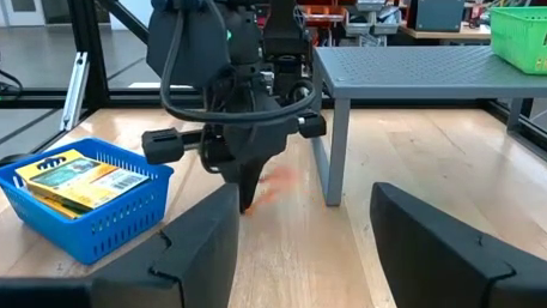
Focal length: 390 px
Q1. is the blue basket located at column 114, row 225 left or right of the grey box located at column 420, row 76 in this picture?
A1. left

Q2. What's the vertical direction in the image for the gripper to approach the blue basket located at column 114, row 225?
A2. down

Q3. is the blue basket located at column 114, row 225 down or up from the grey box located at column 420, row 76 in the photo? one word answer
A3. down

